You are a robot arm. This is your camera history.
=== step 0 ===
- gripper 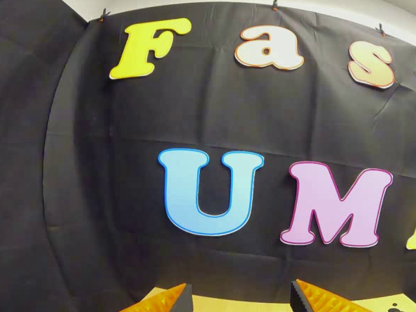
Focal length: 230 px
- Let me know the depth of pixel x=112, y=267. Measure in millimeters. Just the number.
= 775
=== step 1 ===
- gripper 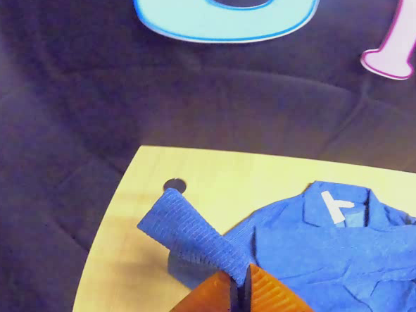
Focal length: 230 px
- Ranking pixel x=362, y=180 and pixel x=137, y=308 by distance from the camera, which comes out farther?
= pixel x=362, y=180
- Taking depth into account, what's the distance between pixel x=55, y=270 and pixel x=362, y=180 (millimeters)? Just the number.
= 953
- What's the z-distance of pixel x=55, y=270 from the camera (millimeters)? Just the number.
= 474
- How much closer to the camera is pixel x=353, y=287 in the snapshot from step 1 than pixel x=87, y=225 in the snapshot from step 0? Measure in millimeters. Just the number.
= 462
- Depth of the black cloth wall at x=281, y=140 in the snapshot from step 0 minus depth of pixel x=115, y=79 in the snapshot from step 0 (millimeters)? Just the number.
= -111
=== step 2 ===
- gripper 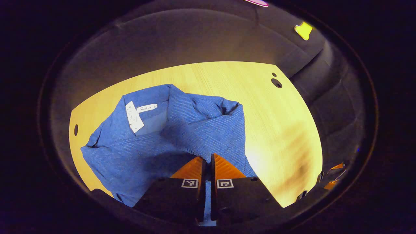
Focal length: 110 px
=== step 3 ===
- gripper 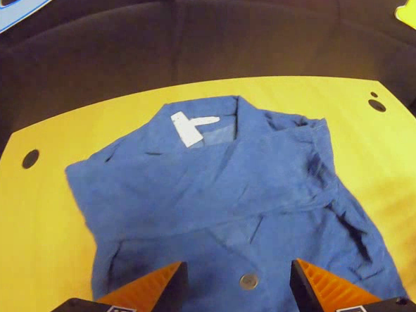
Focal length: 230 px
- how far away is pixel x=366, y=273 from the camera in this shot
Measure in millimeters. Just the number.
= 182
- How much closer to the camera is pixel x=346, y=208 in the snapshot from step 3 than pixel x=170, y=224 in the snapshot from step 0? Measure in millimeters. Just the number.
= 488
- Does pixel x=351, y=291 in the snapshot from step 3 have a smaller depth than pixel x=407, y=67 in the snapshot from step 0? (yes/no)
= yes
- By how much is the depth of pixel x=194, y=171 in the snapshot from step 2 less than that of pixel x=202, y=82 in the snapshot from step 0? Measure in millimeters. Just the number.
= 591
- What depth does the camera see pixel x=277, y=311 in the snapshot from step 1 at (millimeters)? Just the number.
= 76
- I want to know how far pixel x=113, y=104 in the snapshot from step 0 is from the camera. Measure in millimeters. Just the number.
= 754
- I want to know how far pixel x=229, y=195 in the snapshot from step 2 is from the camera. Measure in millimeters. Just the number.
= 56
